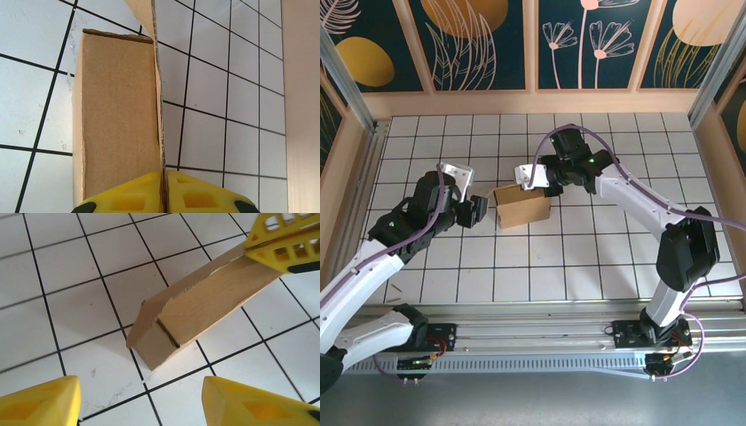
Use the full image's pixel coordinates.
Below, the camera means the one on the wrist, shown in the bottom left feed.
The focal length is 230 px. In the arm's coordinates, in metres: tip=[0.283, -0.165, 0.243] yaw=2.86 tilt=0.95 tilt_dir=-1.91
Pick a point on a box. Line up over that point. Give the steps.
Box: at (202, 308)
Spot straight below the gripper: (125, 411)
Gap right in the picture: about 0.063 m
Gap up in the picture: about 0.079 m
Picture right, in the arm's axes = (cos(yaw), sin(yaw)) = (cos(2.86), sin(2.86)) = (-0.961, 0.278)
Picture up, in the arm's axes = (-sin(yaw), cos(yaw)) = (-0.278, -0.961)
Move = gap right * picture right + gap up * picture up = 0.063 * (-0.961, 0.278) + 0.079 * (-0.278, -0.961) = (-0.083, -0.058) m
Goal = tip + move = (0.283, -0.165) + (-0.083, -0.058) = (0.200, -0.223) m
Length of the move = sqrt((-0.083)^2 + (-0.058)^2) = 0.101 m
Lined up already (within 0.02 m)? 0.101 >= 0.02, so no
